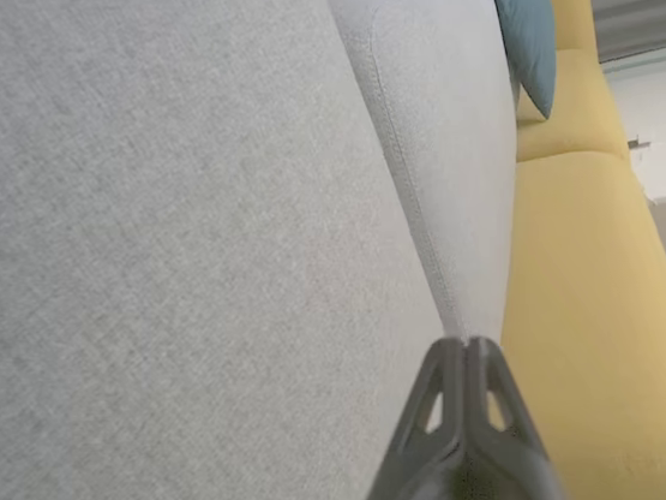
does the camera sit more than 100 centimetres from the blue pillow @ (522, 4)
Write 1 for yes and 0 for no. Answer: 1
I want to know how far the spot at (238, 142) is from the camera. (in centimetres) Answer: 25.4 centimetres
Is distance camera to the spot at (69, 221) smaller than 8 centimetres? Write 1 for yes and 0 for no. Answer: 0
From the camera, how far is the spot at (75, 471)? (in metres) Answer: 0.163 metres
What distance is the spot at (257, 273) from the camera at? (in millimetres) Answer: 246 millimetres
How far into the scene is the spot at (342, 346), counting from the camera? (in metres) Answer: 0.296 metres
